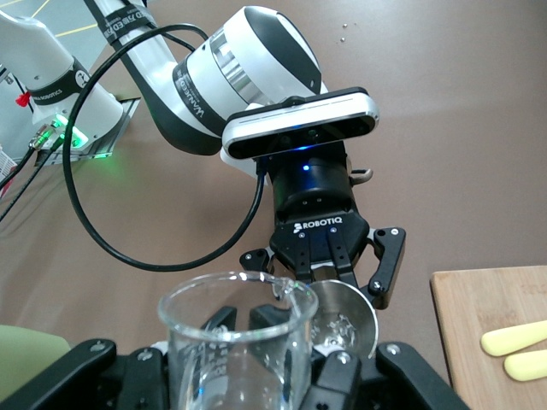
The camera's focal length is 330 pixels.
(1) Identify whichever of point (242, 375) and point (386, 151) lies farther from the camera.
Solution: Point (386, 151).
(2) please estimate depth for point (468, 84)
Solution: 551 mm.
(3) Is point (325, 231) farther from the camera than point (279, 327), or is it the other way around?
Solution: Point (325, 231).
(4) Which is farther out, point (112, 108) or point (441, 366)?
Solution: Point (112, 108).
